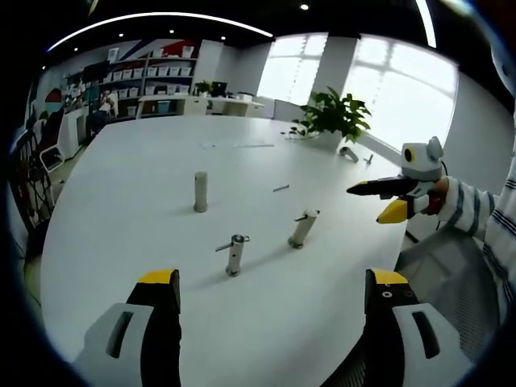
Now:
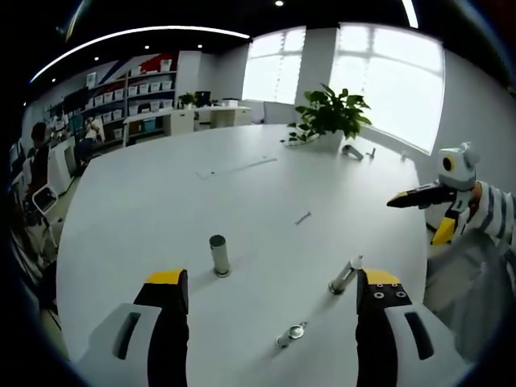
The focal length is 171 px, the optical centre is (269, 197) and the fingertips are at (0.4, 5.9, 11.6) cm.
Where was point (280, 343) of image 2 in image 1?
[228, 269]
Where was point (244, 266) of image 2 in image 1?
[221, 209]
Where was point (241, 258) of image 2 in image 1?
[219, 202]
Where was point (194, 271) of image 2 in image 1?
[178, 205]
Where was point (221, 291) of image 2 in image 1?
[195, 222]
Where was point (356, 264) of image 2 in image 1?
[311, 214]
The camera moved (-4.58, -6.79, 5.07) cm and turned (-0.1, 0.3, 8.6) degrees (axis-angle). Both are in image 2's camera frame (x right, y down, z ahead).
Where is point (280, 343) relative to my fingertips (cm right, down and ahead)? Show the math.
In image 1: (228, 269)
Lens distortion: too large to triangulate
Estimated depth ≈ 13.3 cm
Right of the camera ≈ 1.1 cm
Down from the camera ≈ 15.5 cm
From the fingertips = (right, down, depth) - fingertips = (1.1, 15.5, 13.3) - (0.4, 5.9, 11.6) = (0.7, 9.6, 1.7) cm
Between the fingers? no
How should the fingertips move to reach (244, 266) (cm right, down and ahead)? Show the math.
In image 1: (221, 209)
Lens distortion: too large to triangulate
Estimated depth ≈ 23.2 cm
Right of the camera ≈ -3.6 cm
Down from the camera ≈ 10.0 cm
From the fingertips = (right, down, depth) - fingertips = (-3.6, 10.0, 23.2) - (0.4, 5.9, 11.6) = (-4.0, 4.1, 11.6) cm
Between the fingers? no
